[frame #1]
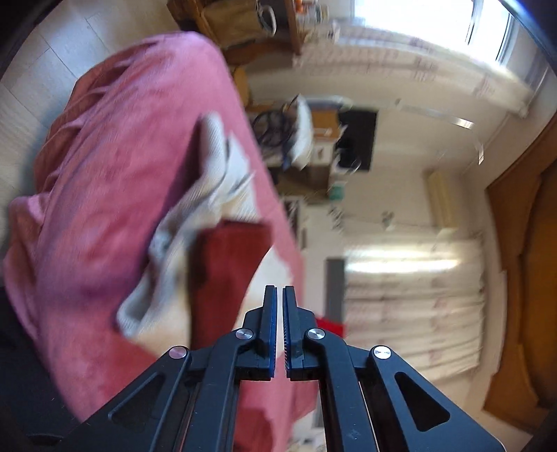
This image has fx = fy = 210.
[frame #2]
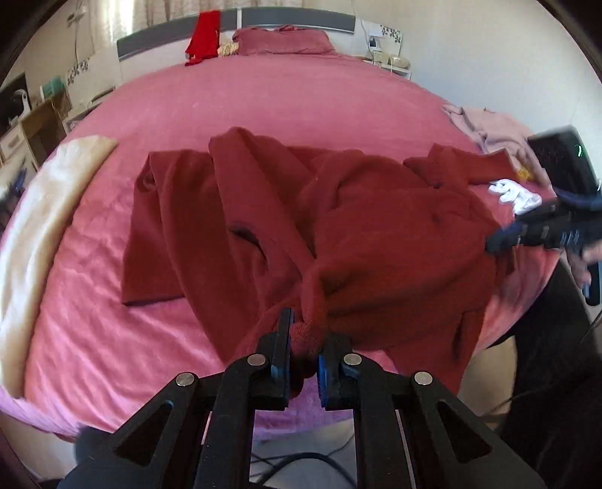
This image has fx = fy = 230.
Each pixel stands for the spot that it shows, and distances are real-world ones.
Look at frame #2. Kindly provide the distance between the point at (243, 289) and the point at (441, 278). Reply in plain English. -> Somewhere around 11.7 centimetres.
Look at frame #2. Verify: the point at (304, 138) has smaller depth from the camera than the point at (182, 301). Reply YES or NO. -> NO
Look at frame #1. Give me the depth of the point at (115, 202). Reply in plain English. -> The point at (115, 202) sits about 10.1 centimetres away.
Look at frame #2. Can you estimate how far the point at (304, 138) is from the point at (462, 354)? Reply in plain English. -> ~22.0 centimetres
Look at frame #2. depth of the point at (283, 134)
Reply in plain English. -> 19.5 centimetres, roughly.
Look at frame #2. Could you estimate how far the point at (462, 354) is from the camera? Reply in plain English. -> 11.6 centimetres from the camera.
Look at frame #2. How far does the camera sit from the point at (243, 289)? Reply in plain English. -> Maybe 12.8 centimetres.
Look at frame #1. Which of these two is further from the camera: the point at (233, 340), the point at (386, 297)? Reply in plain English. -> The farther one is the point at (386, 297).
